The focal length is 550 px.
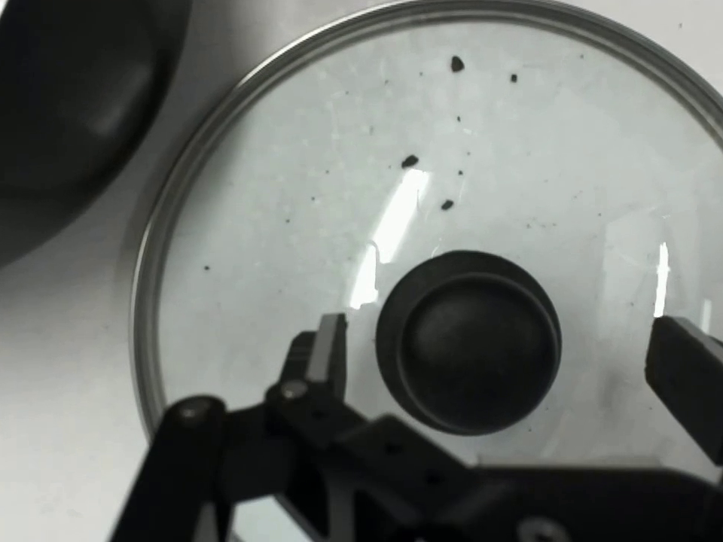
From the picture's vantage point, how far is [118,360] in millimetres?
232

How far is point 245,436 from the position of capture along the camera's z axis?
11.0 centimetres

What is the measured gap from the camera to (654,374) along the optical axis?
15.4 cm

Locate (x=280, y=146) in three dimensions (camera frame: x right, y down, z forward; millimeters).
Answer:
(-32, -50, 223)

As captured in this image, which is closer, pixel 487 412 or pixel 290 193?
pixel 487 412

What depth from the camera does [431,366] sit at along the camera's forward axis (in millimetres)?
185

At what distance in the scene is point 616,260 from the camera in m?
0.211

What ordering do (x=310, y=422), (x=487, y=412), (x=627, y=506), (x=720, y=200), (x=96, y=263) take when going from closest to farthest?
1. (x=627, y=506)
2. (x=310, y=422)
3. (x=487, y=412)
4. (x=720, y=200)
5. (x=96, y=263)

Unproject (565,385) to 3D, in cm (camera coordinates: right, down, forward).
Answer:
(8.1, 4.5, 21.4)

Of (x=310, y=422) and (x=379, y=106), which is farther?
(x=379, y=106)

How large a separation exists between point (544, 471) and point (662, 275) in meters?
0.146

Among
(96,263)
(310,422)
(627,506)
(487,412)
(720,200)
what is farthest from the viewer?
(96,263)

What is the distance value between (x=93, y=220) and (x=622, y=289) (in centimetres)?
21.4

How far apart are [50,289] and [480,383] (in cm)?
17.8

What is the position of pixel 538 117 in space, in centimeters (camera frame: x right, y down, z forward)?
(6.9, -6.0, 21.2)

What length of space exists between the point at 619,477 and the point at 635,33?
181 mm

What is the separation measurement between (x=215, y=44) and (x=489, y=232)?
0.438 ft

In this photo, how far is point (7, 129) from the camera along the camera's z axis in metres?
0.142

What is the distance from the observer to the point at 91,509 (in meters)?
0.235

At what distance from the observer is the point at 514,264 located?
200mm

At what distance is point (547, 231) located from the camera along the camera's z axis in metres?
0.213

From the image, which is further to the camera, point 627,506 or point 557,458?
point 557,458

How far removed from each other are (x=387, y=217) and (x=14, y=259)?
15.4cm
